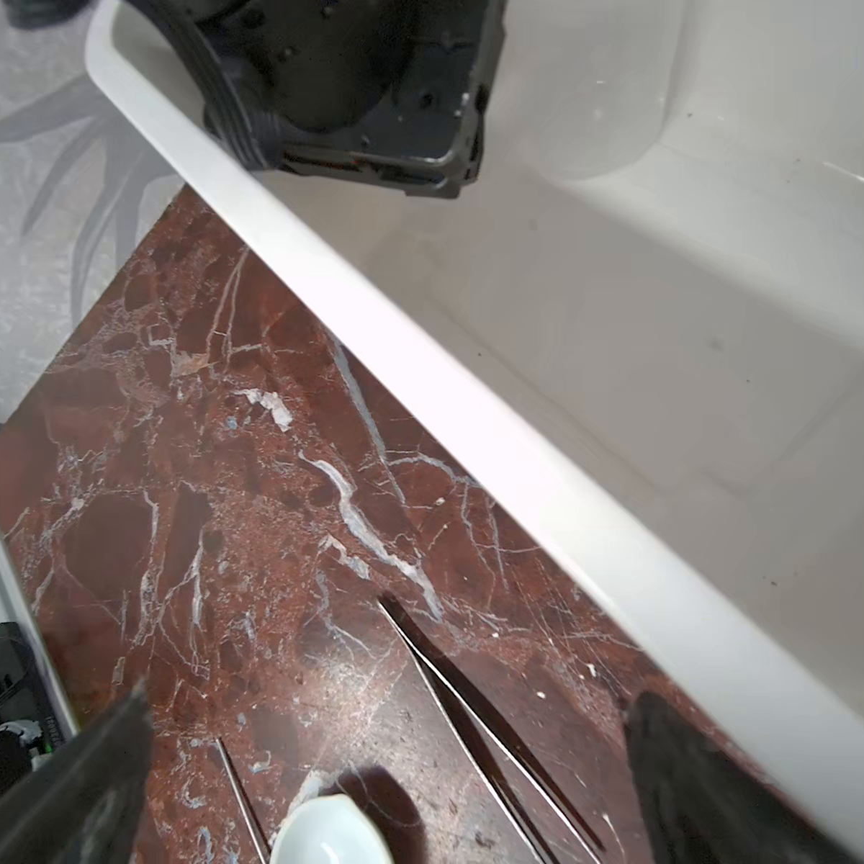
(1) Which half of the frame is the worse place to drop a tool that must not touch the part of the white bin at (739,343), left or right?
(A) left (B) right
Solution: (B) right
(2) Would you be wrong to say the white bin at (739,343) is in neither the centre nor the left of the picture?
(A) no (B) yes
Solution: (A) no
